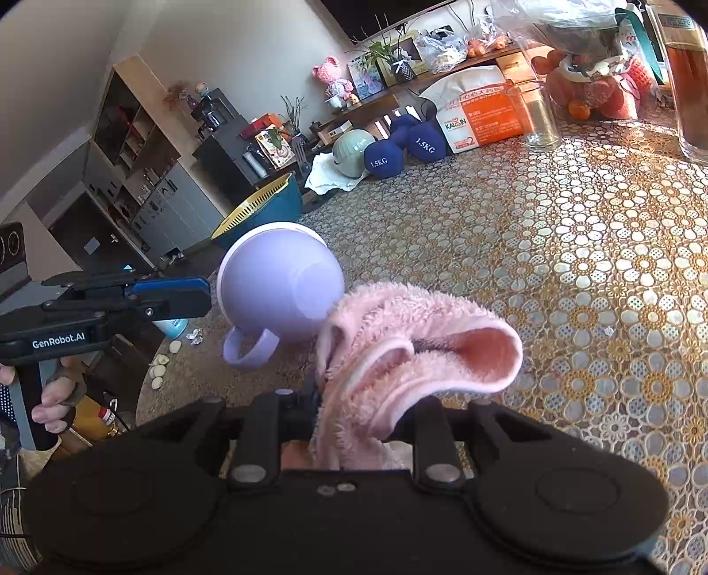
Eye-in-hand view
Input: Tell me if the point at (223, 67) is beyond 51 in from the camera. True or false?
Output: True.
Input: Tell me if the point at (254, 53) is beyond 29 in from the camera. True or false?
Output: True.
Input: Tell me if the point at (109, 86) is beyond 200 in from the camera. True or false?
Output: False.
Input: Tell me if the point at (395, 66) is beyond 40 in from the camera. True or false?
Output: True.
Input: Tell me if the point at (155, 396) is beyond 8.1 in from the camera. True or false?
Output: True.
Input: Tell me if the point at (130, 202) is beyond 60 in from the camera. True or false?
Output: True.
